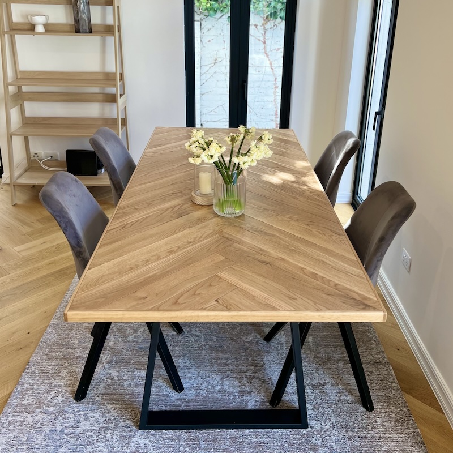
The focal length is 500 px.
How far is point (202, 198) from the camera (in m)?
2.322
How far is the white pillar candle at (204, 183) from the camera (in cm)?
234.6
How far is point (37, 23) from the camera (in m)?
4.023
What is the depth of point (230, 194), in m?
2.162
